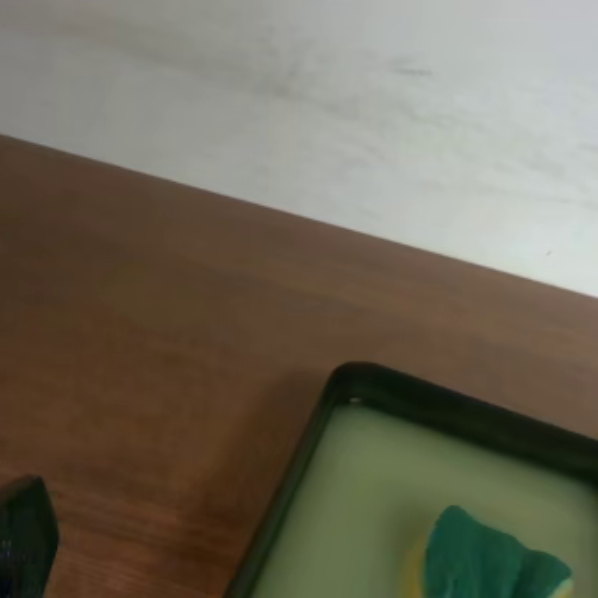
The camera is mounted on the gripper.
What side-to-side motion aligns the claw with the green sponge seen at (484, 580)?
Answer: 56 mm right
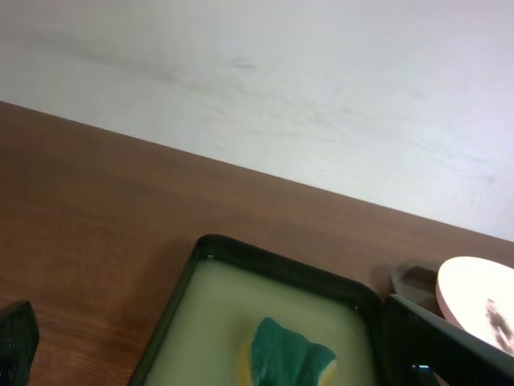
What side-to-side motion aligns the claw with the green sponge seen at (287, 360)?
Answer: 57 mm right
